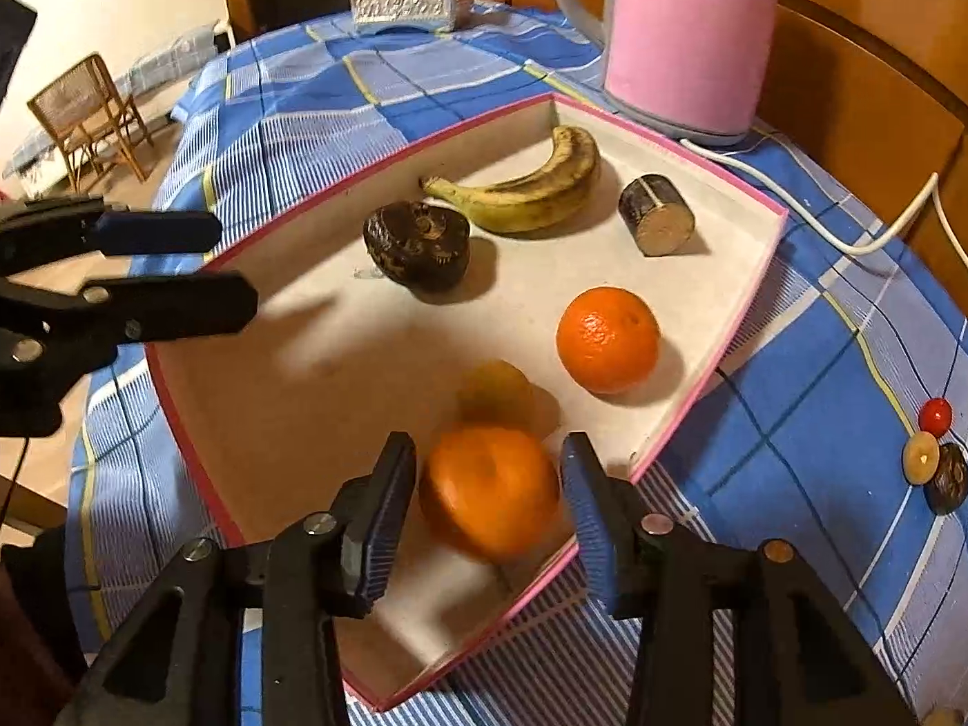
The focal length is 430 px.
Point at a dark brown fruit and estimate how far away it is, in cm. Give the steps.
Pixel: (418, 245)
Edges: (363, 227), (469, 261)
Size in the image = √((469 − 363)² + (261 − 227)²) = 111 px
Physical size ≈ 4.9 cm
Depth = focal length × physical size / size in the image = 430 × 4.9 / 111 = 19.0 cm
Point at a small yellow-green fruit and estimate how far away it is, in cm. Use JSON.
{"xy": [497, 390], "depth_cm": 14.1}
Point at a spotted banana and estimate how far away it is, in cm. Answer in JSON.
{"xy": [531, 186], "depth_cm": 20.4}
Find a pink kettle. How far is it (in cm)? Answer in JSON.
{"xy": [690, 0], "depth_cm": 21.0}
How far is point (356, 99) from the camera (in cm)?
34.4
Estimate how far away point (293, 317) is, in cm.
18.4
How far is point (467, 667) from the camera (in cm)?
10.4
